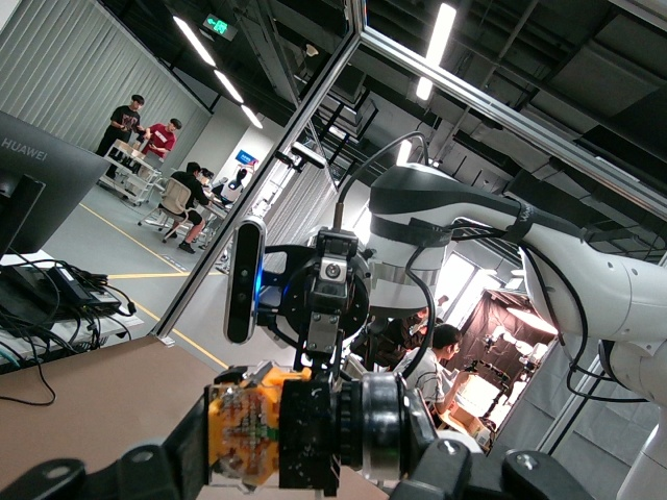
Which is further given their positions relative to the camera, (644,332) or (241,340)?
(644,332)

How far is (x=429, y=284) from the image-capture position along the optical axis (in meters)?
0.460

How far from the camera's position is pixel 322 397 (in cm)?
13.4

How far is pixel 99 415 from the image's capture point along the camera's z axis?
80.9 cm

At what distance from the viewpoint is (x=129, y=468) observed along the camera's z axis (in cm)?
10.5

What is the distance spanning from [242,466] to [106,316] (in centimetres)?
120.9

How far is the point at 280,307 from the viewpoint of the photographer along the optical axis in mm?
311

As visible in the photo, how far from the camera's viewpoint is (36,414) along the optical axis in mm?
722

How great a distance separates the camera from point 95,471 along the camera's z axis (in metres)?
0.680

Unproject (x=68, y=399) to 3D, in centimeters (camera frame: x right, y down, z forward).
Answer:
(-53.6, 29.0, 79.9)

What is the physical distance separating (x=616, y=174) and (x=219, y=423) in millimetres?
1296

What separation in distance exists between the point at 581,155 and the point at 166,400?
127.7 cm

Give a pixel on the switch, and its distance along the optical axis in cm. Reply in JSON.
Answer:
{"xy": [282, 432], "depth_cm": 13.0}

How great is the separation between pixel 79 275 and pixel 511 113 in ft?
4.280

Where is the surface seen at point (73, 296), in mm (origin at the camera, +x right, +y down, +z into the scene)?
(-684, 109, 1041)

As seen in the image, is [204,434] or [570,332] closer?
[204,434]

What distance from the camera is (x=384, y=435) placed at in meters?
0.130

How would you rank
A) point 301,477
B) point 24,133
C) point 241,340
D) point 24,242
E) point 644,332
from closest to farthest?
point 301,477 → point 241,340 → point 644,332 → point 24,133 → point 24,242
